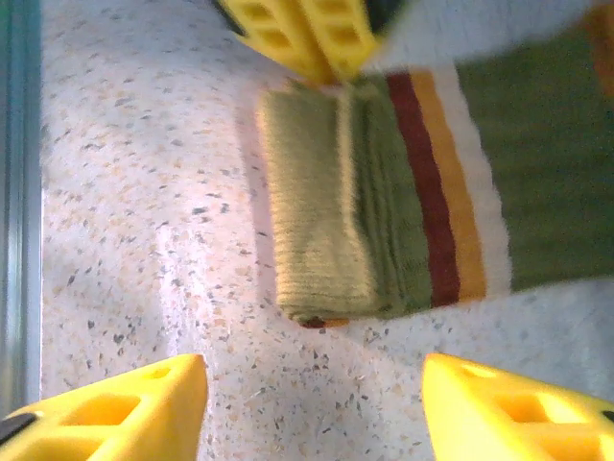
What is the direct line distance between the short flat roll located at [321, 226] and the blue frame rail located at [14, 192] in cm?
The segment joining the short flat roll located at [321, 226] and the blue frame rail located at [14, 192] has a length of 13.6 cm.

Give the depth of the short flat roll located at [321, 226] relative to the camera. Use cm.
Relative to the camera, the short flat roll located at [321, 226] sits at a depth of 12.6 cm.

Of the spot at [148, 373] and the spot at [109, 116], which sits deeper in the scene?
Seen from the camera, of the spot at [148, 373] and the spot at [109, 116] the further one is the spot at [109, 116].

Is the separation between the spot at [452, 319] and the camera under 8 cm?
No

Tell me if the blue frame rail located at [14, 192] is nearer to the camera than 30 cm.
Yes

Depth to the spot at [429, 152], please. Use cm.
In this image, the depth of the spot at [429, 152] is roughly 14.3 cm.

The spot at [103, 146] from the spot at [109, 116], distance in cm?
A straight line from the spot at [103, 146] to the spot at [109, 116] would be 1.4 cm long.

